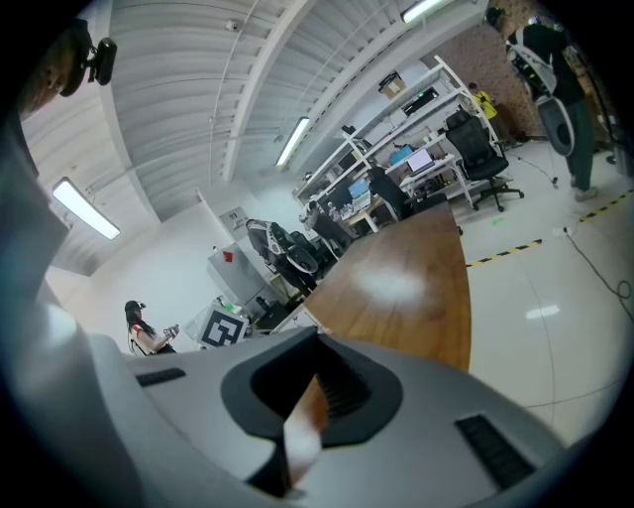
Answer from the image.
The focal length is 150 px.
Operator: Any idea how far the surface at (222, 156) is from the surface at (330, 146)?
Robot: 9.0 feet.
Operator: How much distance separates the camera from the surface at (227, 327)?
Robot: 0.6 feet.
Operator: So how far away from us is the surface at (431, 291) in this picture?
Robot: 0.9 feet.
